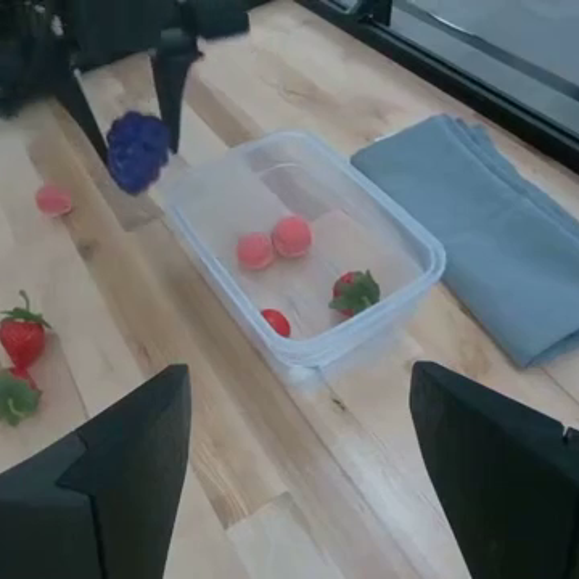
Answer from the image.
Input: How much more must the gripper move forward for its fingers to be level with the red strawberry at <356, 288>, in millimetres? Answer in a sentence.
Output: Along where the gripper points, the separation between its tips and the red strawberry at <356, 288> is 246mm.
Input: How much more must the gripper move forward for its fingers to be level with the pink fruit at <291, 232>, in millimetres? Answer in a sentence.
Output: Along where the gripper points, the separation between its tips and the pink fruit at <291, 232> is 306mm.
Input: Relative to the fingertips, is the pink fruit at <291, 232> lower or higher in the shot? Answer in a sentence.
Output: The pink fruit at <291, 232> is higher in the shot.
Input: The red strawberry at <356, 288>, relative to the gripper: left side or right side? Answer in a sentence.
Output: Compared with the jaws, the red strawberry at <356, 288> is off to the right.
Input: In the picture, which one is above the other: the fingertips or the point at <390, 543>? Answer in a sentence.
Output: In the picture, the fingertips are above the point at <390, 543>.
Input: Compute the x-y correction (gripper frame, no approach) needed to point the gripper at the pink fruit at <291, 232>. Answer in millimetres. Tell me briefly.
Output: The gripper should go 18mm to the right and 44mm down.
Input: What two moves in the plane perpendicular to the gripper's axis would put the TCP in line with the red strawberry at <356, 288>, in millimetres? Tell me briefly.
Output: It's 60mm to the right and 69mm down.
